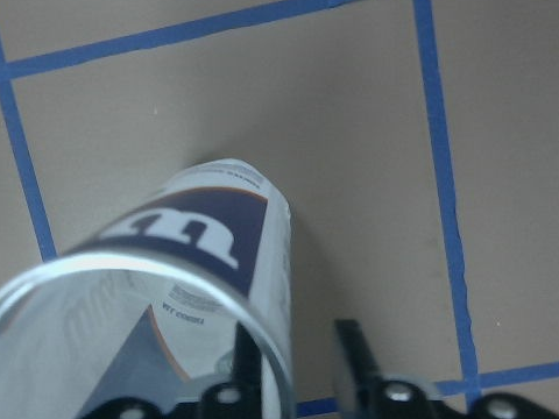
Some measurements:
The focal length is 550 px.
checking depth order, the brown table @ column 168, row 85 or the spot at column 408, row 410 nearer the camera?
Looks like the spot at column 408, row 410.

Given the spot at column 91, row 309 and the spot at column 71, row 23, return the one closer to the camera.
That's the spot at column 91, row 309.

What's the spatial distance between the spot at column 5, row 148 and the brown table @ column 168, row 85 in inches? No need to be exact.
4 in or so.

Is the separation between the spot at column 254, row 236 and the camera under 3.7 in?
Nope

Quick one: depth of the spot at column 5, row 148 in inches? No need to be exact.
Looks like 12 in.

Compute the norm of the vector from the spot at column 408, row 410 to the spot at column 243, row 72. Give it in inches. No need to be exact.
Estimated: 9 in.

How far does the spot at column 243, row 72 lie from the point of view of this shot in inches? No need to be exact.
Roughly 12 in from the viewpoint.

